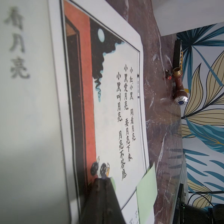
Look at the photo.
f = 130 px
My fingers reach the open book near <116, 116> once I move 1.5cm to the right, 2.8cm up and 4.6cm forward.
